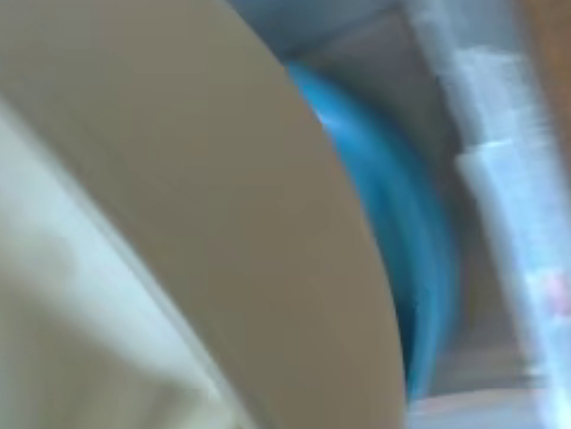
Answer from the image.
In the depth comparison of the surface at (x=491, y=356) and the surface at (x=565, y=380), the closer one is the surface at (x=565, y=380).
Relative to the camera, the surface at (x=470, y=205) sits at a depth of 298mm.
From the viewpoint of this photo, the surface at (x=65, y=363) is 143mm away.
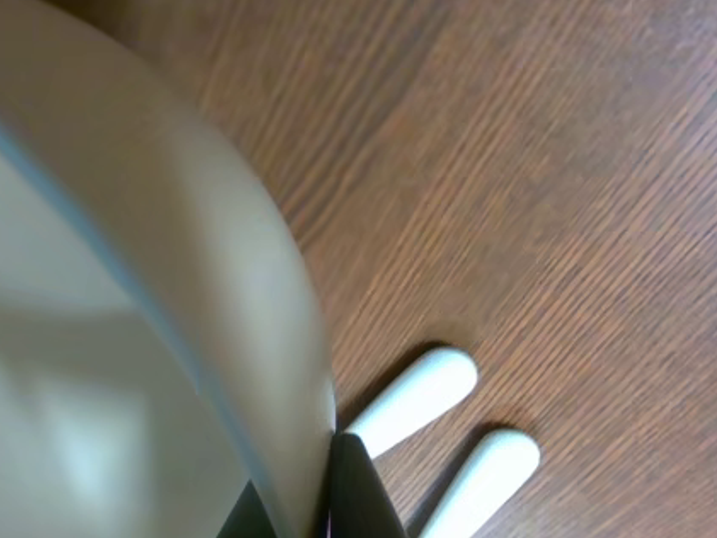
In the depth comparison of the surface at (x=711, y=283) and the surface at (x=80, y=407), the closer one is the surface at (x=80, y=407).
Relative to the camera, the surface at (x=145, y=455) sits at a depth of 135mm.
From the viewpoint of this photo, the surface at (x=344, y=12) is 173mm away.
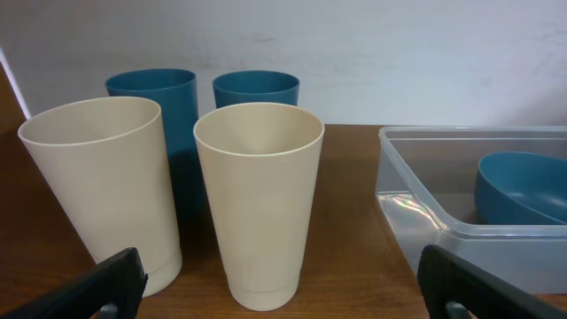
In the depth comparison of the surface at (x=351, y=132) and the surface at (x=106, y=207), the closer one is the surface at (x=106, y=207).
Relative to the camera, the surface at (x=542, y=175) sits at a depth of 374mm.
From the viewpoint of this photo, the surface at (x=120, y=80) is 306mm away.
